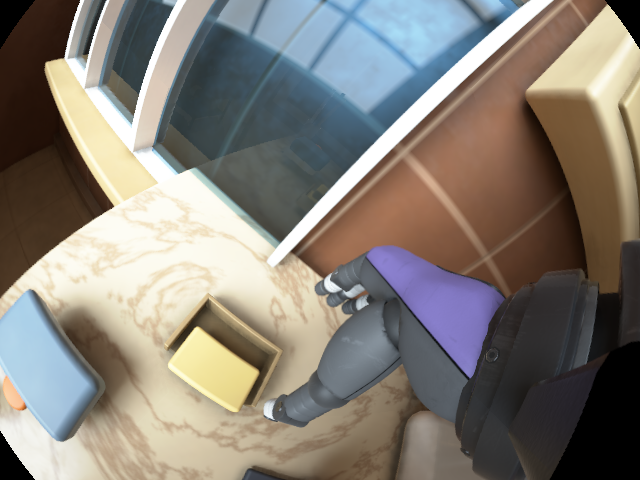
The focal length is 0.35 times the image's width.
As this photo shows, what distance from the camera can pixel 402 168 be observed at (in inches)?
14.90

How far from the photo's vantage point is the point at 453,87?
19.4cm

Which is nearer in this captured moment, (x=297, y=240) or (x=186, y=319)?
(x=186, y=319)

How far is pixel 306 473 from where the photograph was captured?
0.688 feet

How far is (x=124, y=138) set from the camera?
386mm

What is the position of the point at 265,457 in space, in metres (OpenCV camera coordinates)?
(-0.077, 0.306, 0.203)

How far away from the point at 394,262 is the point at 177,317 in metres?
0.305

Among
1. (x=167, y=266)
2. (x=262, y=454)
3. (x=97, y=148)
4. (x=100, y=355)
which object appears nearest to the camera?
(x=100, y=355)

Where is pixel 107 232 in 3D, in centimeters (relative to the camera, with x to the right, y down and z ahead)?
(-33.6, -1.2, 24.2)

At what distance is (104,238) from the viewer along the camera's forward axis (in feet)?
0.768

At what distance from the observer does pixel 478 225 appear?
0.380 metres

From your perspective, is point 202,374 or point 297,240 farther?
point 297,240

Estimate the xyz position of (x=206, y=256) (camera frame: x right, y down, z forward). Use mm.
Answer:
(-195, 28, 351)

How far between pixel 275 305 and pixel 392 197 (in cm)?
29.8

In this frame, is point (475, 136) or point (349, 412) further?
point (349, 412)

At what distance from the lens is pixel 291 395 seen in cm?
9.6

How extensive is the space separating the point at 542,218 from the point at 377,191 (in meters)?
0.388

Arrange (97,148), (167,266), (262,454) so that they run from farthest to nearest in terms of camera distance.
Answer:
(97,148) → (167,266) → (262,454)

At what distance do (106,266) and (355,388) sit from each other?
0.355m

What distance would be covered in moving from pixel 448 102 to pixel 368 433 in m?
0.623

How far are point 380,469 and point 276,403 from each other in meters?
0.421

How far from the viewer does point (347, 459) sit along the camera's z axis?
257mm

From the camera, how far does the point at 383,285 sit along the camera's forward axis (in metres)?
0.094
